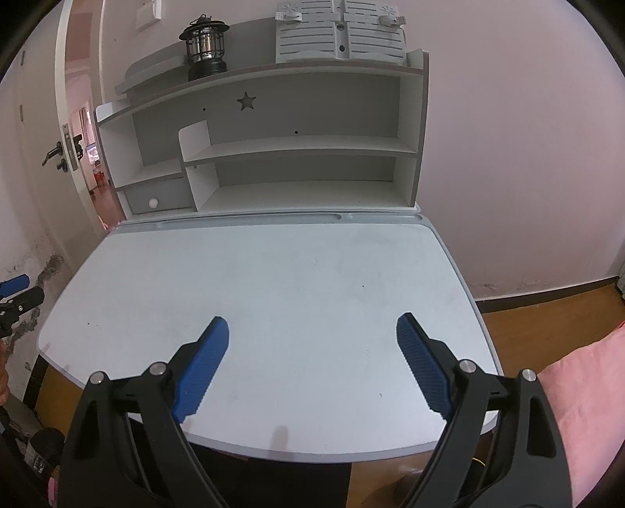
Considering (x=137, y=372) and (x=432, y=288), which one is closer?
(x=137, y=372)

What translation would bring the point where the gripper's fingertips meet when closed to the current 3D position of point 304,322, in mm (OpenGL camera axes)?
(-12, -42, -148)

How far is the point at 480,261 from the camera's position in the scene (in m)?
0.799

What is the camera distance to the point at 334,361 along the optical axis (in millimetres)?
237

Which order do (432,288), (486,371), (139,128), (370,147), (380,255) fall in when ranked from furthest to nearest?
(139,128), (370,147), (380,255), (432,288), (486,371)

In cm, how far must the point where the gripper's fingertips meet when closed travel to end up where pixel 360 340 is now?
14.7

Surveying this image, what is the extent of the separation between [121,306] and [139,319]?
0.060 m

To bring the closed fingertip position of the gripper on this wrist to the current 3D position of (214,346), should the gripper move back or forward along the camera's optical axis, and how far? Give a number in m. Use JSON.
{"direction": "back", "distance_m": 0.037}

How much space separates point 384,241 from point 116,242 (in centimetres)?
60.4

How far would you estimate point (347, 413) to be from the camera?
0.191 m

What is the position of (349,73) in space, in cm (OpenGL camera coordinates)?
(8.2, 42.1, -42.7)

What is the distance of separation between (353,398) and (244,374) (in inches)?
4.55

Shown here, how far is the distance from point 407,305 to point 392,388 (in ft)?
0.374

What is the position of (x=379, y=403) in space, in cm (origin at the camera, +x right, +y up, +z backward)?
(6.4, -14.2, -19.6)

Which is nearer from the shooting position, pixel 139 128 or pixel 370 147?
pixel 370 147

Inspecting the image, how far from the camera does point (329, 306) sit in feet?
0.972

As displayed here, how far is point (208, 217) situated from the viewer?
48.8cm

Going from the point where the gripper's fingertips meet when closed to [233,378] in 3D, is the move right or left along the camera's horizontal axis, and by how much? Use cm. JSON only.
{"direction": "left", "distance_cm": 8.6}

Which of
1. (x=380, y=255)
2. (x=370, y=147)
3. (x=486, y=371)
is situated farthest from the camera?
(x=370, y=147)

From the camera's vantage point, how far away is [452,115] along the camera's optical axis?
49.4cm

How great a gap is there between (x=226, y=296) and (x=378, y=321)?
204 mm

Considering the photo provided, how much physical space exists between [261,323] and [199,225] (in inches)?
11.60

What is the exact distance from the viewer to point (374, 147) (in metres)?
0.429

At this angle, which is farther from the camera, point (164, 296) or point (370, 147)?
point (370, 147)

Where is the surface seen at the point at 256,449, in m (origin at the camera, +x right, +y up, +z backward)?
(-0.052, -0.177, -0.164)

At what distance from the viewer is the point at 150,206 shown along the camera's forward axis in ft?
1.628

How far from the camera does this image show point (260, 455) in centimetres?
15.8
